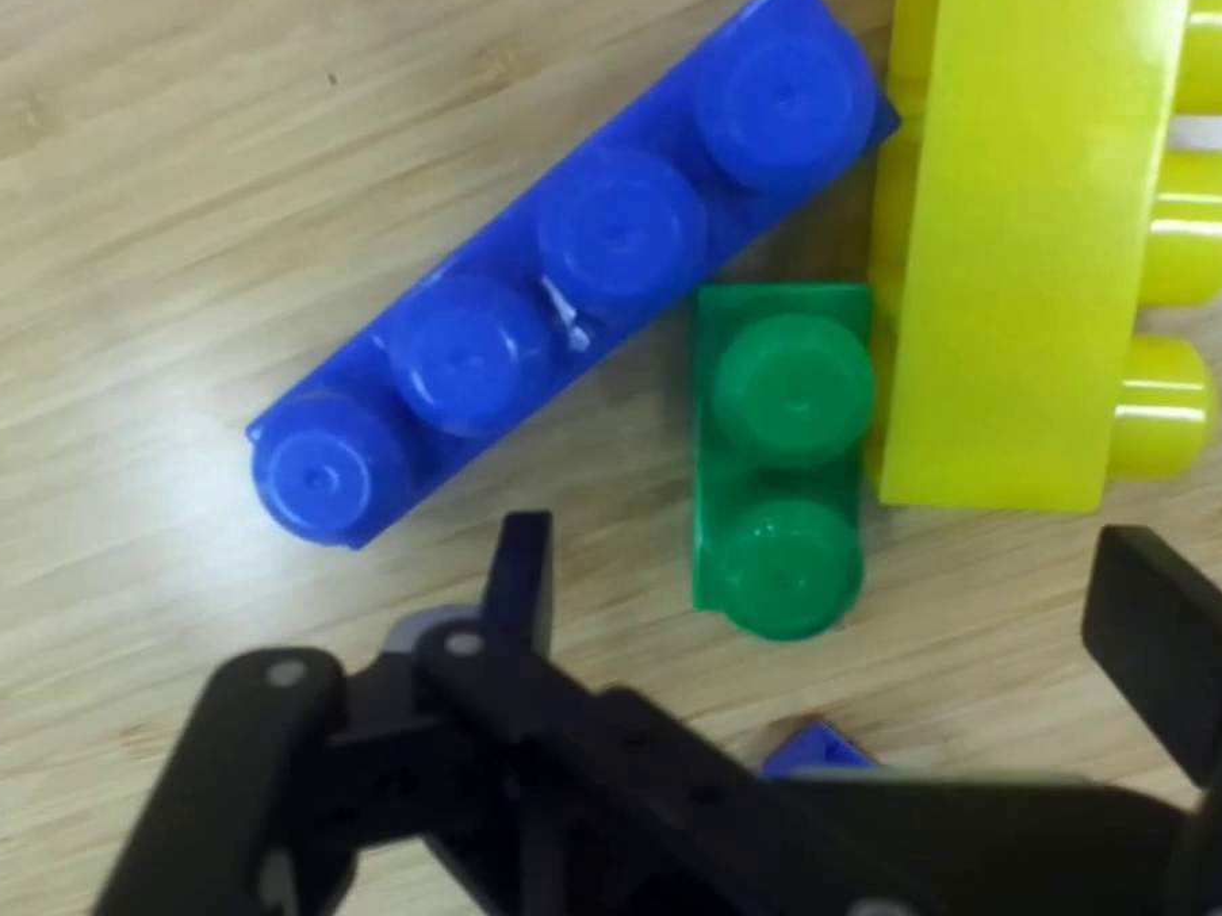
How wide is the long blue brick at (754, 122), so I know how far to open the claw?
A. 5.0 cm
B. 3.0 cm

B

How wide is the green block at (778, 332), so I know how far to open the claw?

3.0 cm

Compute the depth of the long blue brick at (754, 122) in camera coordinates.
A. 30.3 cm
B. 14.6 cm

B

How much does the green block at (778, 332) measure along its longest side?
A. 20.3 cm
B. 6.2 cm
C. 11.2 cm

B

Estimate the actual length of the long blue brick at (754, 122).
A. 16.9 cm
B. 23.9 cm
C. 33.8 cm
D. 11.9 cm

D

